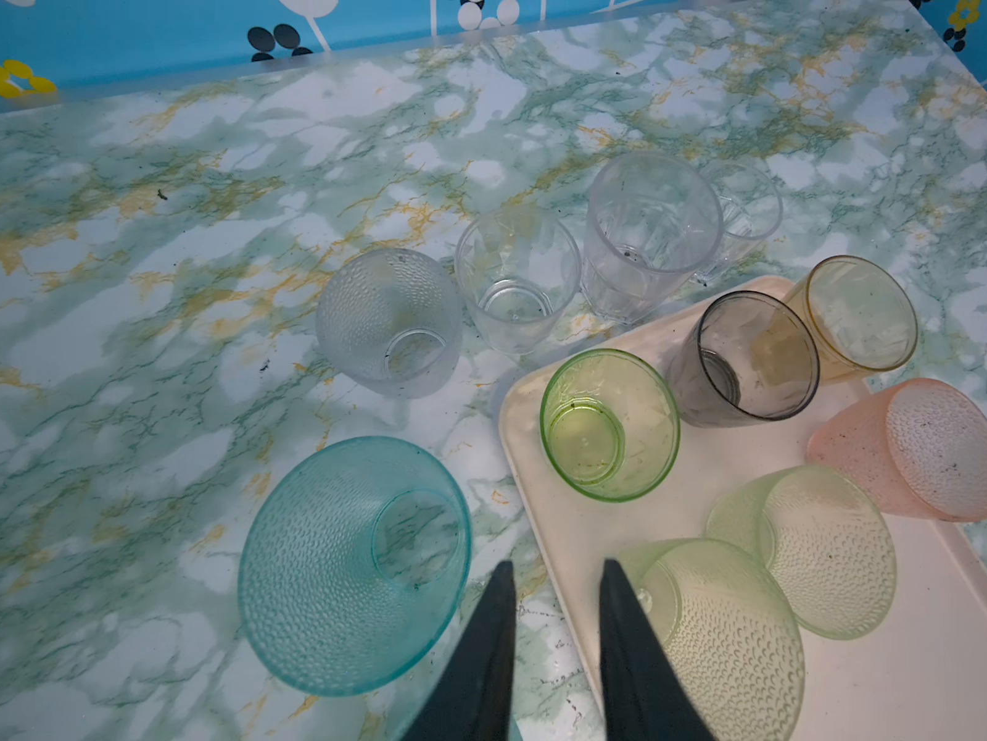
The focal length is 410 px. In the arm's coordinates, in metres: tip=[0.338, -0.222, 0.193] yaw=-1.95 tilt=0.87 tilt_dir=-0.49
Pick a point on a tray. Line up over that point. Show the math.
Tray: pixel (947, 672)
Spot straight below the gripper: (513, 551)
Offset right in the picture ≈ 0.275 m
Offset up in the picture ≈ -0.071 m
Picture right, in the arm's axes = (cos(yaw), sin(yaw)) = (cos(-1.95), sin(-1.95)) = (-0.370, -0.929)
Picture up, in the arm's axes = (-sin(yaw), cos(yaw)) = (0.929, -0.370)
Move = offset right * picture right + offset up * picture up = 0.275 * (-0.370, -0.929) + (-0.071) * (0.929, -0.370) = (-0.168, -0.229) m
New position = tip + move = (0.338, -0.222) + (-0.168, -0.229) = (0.170, -0.451) m
Distance to move = sqrt((-0.168)^2 + (-0.229)^2) = 0.284 m
Lined up before moving (within 0.02 m)? 0.284 >= 0.02, so no
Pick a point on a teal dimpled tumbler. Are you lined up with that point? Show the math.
Teal dimpled tumbler: pixel (359, 541)
Spot straight below the gripper: (513, 551)
Offset right in the picture ≈ -0.088 m
Offset up in the picture ≈ 0.006 m
Picture right, in the arm's axes = (cos(yaw), sin(yaw)) = (cos(-1.95), sin(-1.95)) = (-0.370, -0.929)
Picture up, in the arm's axes = (-sin(yaw), cos(yaw)) = (0.929, -0.370)
Move = offset right * picture right + offset up * picture up = -0.088 * (-0.370, -0.929) + 0.006 * (0.929, -0.370) = (0.038, 0.080) m
New position = tip + move = (0.338, -0.222) + (0.038, 0.080) = (0.376, -0.142) m
Distance to move = sqrt(0.038^2 + 0.080^2) = 0.089 m
Lined up (within 0.02 m)? 0.089 >= 0.02, so no
